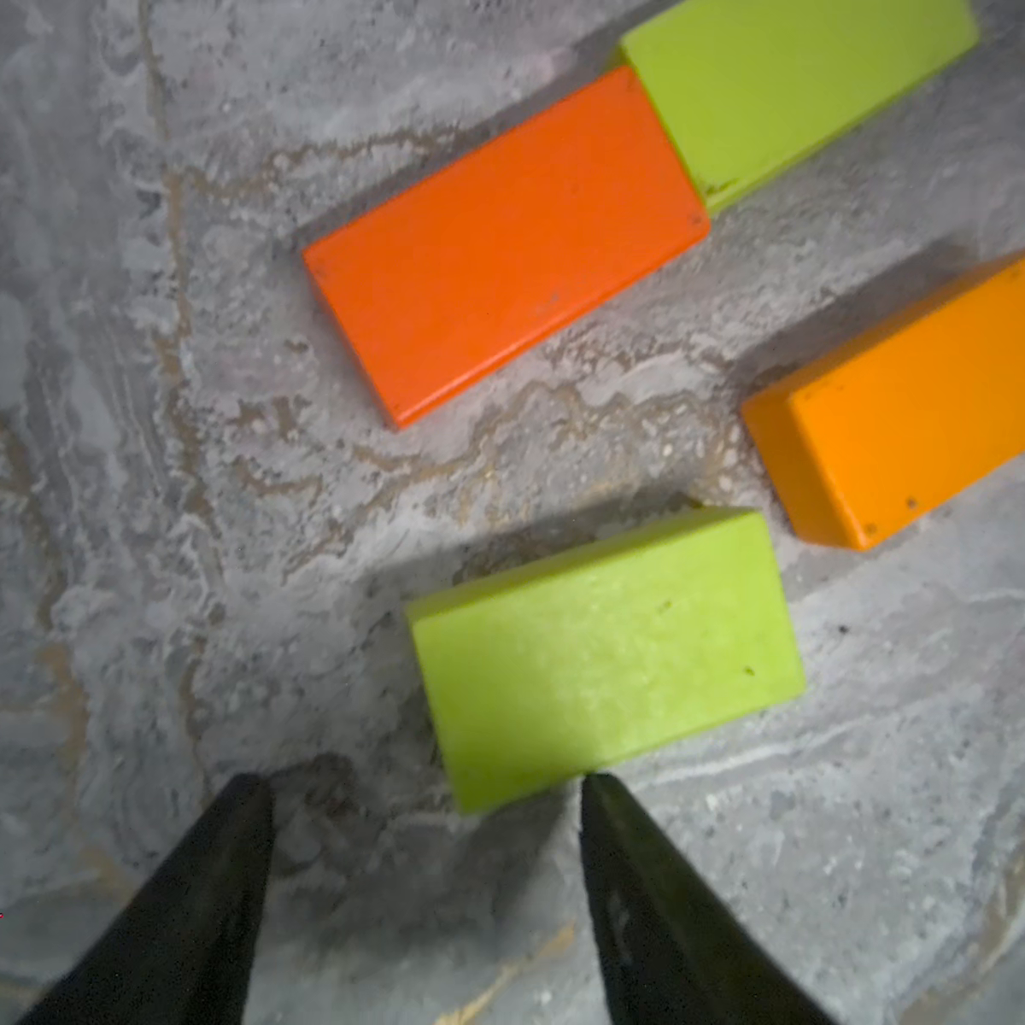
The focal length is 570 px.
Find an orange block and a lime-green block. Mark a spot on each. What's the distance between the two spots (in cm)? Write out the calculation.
Orange block: at (881, 429), depth ≈ 9.3 cm
Lime-green block: at (608, 649), depth ≈ 8.6 cm
Offset across the image ≈ 5.6 cm
Depth offset = 9.3 − 8.6 = 0.7 cm
Distance = √(offset across the image² + depth offset²) = √(5.6² + 0.7²) = 5.6 cm
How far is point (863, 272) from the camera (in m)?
0.10
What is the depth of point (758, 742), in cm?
10.5
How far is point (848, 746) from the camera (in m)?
0.11
